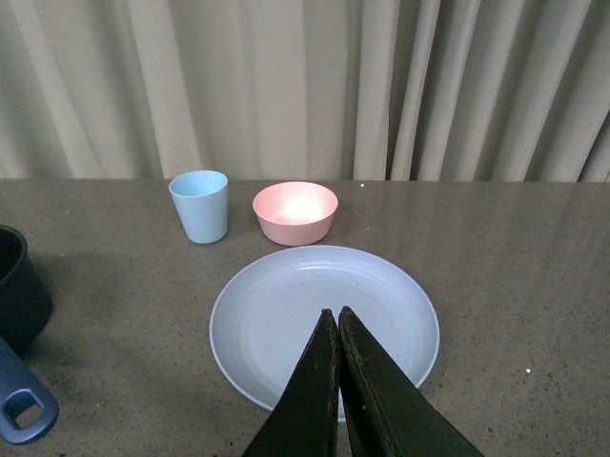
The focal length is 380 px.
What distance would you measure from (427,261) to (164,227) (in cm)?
37.9

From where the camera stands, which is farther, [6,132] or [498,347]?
[6,132]

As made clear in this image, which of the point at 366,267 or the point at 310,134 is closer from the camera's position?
the point at 366,267

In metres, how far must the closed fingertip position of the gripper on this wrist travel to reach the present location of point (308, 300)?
0.328

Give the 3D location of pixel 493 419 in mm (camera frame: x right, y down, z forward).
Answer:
(157, 156, 315)

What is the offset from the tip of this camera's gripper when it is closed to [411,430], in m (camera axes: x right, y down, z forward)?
(0.009, 0.009, -0.040)

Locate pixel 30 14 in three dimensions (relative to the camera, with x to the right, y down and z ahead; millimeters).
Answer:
(-395, -315, 542)

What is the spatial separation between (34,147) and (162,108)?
0.287m

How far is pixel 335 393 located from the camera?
70mm

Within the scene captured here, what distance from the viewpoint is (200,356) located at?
370mm

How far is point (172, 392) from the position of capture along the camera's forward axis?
0.337 metres

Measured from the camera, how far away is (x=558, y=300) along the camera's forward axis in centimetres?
43.3

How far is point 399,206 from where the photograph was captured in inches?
24.25

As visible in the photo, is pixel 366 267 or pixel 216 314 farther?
pixel 366 267

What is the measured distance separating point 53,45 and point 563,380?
775 mm

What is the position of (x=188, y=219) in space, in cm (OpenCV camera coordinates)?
(-15.4, -1.8, 49.9)

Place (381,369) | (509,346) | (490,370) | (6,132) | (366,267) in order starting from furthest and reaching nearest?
(6,132) → (366,267) → (509,346) → (490,370) → (381,369)

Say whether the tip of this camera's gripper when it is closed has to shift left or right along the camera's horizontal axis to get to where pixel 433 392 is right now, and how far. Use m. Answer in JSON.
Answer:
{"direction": "right", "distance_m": 0.106}

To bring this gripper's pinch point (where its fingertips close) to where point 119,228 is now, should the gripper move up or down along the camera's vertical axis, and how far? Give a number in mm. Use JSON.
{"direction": "up", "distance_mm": 28}

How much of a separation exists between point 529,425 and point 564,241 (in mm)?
324

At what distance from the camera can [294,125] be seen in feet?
2.056

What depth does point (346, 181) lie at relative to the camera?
69.1 cm

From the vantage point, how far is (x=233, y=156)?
2.319 feet

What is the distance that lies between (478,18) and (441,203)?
0.275 m

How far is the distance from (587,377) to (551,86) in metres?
0.443

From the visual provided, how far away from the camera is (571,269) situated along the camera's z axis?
1.581 ft

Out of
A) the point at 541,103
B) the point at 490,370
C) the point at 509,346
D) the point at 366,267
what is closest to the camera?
the point at 490,370
